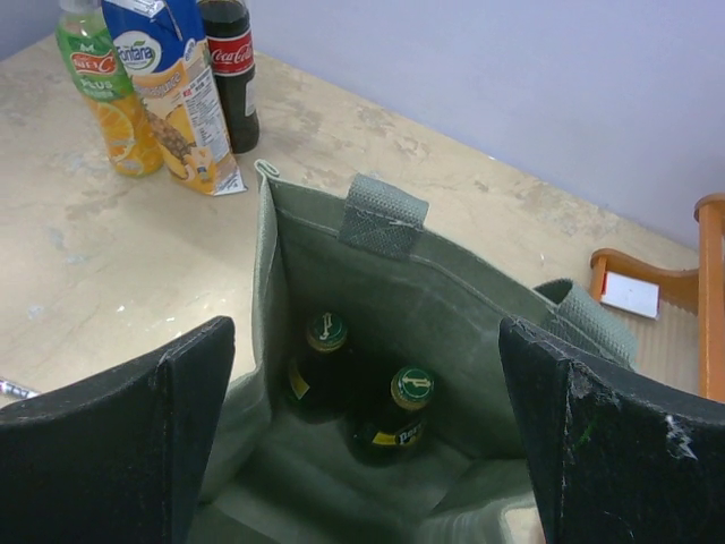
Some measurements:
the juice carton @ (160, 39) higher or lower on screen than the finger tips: higher
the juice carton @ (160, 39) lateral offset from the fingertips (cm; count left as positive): 18.7
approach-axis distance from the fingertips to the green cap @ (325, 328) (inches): 3.2
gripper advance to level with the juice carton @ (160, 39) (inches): 13.2
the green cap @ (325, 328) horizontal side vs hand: left
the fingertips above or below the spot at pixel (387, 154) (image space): below
